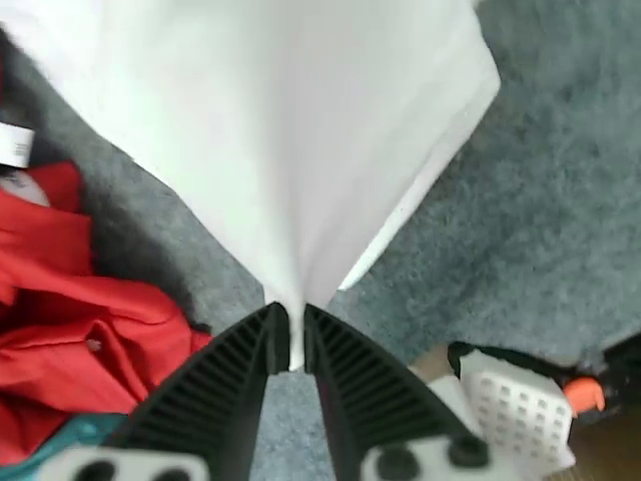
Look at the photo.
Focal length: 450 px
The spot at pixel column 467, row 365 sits 22.0 cm from the camera.
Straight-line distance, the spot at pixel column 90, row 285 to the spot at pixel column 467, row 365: 17.0 cm.
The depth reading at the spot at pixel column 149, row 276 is 20.2 cm.
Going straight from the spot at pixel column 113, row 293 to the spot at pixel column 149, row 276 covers 3.2 cm.
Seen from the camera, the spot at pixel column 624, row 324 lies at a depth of 21.9 cm.
